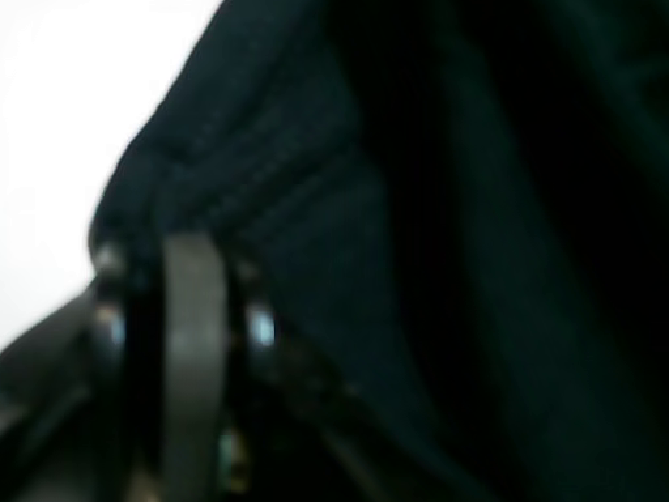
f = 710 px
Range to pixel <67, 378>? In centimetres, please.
8.3 centimetres
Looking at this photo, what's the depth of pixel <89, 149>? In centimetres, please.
12.2 centimetres
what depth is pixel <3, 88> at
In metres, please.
0.120 metres
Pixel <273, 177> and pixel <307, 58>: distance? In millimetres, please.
26 millimetres
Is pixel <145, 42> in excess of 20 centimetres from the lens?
No
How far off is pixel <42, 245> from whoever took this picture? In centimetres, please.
11.5 centimetres
